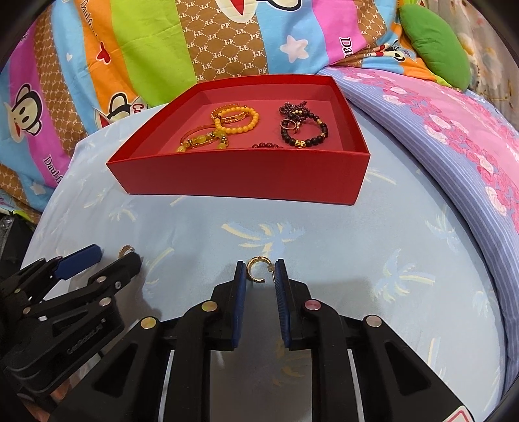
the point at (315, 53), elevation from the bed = 8 cm
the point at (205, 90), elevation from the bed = 3 cm
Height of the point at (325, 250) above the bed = 0 cm
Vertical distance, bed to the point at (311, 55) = 7 cm
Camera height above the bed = 12 cm
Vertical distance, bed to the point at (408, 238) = 0 cm
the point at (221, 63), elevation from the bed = 8 cm
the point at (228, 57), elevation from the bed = 9 cm
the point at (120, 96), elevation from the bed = 8 cm
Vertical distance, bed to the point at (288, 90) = 2 cm
